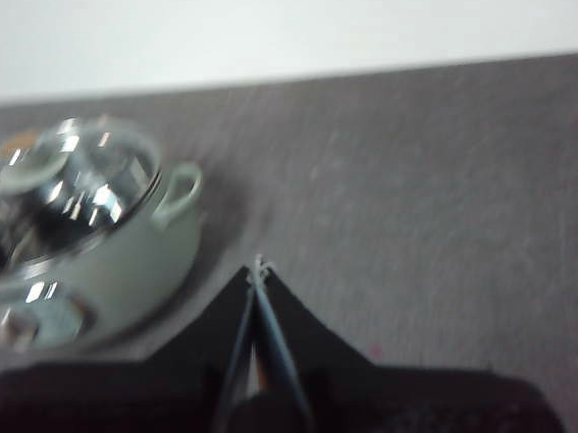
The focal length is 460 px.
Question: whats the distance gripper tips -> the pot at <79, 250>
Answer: Roughly 292mm

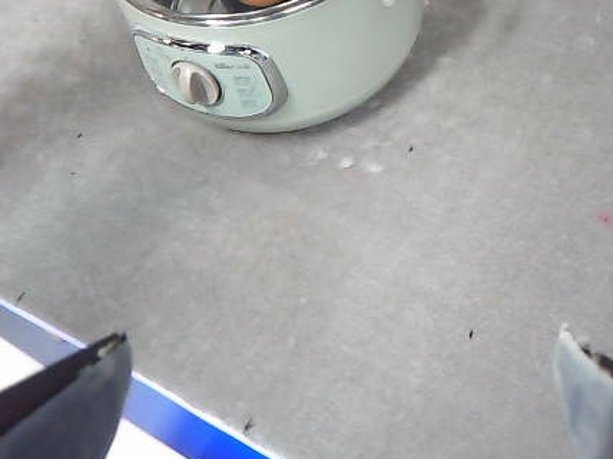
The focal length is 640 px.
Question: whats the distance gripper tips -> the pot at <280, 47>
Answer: Roughly 353mm

